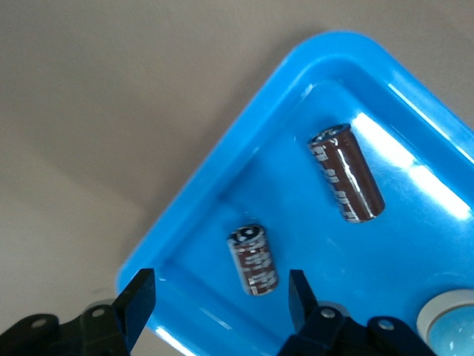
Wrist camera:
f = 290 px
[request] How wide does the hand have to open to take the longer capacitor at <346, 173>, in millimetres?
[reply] 26
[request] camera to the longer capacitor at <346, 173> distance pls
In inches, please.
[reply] 7.0
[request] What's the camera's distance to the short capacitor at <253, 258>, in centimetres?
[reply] 20.4
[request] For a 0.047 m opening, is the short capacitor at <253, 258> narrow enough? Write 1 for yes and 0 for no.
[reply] 1
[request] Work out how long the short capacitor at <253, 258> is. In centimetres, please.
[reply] 5.2
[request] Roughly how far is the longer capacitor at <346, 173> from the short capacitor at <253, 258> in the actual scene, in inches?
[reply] 3.4
